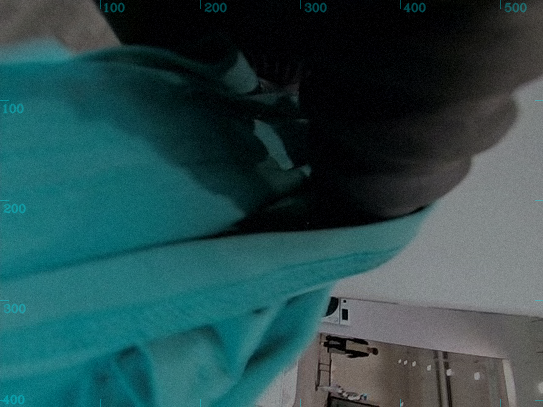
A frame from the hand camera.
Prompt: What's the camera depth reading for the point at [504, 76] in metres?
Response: 0.053 m

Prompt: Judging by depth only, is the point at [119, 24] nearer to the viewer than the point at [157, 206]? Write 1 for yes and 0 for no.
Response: 0

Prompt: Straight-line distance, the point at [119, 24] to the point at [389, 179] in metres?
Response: 0.112 m

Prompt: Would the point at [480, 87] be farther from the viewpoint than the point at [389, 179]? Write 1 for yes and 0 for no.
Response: 0

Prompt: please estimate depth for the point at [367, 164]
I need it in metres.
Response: 0.077 m

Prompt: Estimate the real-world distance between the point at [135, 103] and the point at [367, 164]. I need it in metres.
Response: 0.073 m

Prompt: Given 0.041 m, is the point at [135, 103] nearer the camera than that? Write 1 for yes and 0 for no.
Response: 0

